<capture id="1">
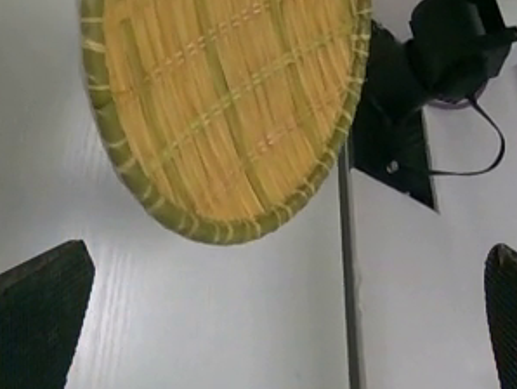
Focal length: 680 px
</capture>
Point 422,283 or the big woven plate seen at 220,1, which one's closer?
The big woven plate seen at 220,1

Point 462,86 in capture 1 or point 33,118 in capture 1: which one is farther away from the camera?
Point 462,86 in capture 1

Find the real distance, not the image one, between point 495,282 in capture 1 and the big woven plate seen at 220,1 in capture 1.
6.7 inches

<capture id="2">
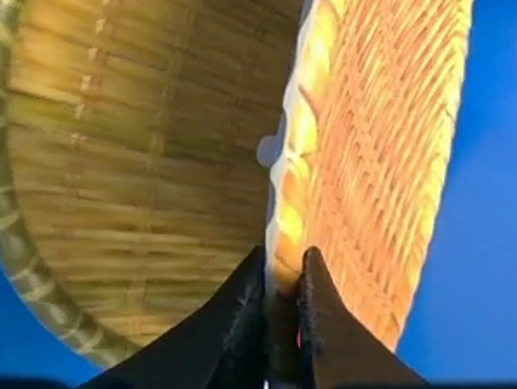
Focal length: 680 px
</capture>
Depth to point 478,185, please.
10.5 inches

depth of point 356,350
3.5 inches

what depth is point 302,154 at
4.9 inches

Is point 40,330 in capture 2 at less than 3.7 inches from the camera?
No

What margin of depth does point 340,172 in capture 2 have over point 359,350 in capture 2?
3.1 inches

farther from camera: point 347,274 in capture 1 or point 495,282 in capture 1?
Point 347,274 in capture 1

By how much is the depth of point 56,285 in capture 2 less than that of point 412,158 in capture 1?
19.2 inches

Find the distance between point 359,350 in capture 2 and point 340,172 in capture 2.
3.3 inches

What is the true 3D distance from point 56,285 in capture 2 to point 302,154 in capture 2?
3.2 inches

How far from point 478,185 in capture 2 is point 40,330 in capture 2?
6.6 inches

